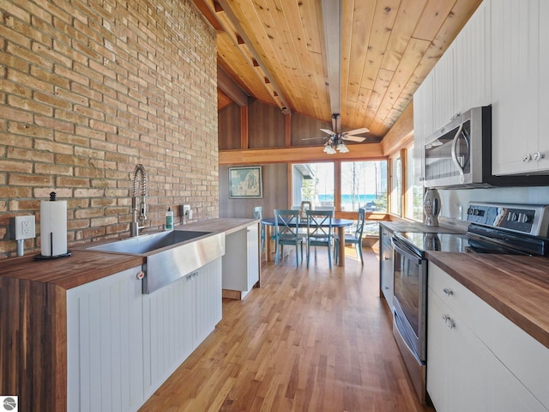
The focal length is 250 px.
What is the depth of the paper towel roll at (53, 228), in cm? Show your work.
Edges: (53, 192), (53, 256)
Real span ~ 29.4 cm
Span in the image = 256 - 192 = 64 px
Distance = focal length * real span / span in the image = 250 * 29.4 / 64 = 114.8 cm
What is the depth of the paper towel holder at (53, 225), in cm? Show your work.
Edges: (51, 191), (57, 258)
Real span ~ 30.5 cm
Span in the image = sqrt((57 - 51)**2 + (258 - 191)**2) = 67 px
Distance = focal length * real span / span in the image = 250 * 30.5 / 67 = 113.8 cm
